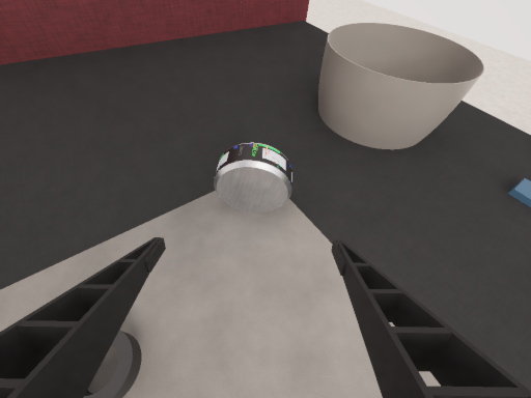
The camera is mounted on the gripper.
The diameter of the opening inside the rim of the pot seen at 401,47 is 22.0 centimeters.
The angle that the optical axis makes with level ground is 52°.
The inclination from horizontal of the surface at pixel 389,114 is 85°.
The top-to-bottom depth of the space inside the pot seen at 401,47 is 10.6 centimeters.
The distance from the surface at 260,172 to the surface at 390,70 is 41.8 centimeters.
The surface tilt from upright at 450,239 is 90°.
